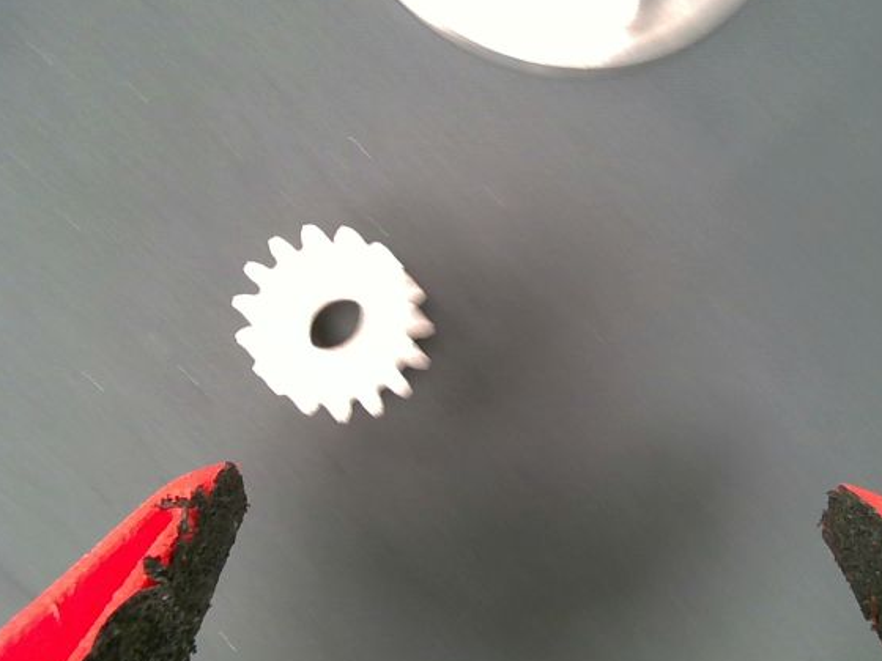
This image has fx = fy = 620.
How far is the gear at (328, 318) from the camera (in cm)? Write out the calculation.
Real size ≈ 4.2 cm
Endpoints: (274, 261), (401, 396)
Size in the image = √((401 - 274)² + (396 - 261)²) = 185 px
Distance = focal length × real size / size in the image = 620 × 4.2 / 185 = 14.1 cm
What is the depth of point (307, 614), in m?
0.17
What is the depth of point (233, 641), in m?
0.17
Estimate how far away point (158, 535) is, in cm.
7.6
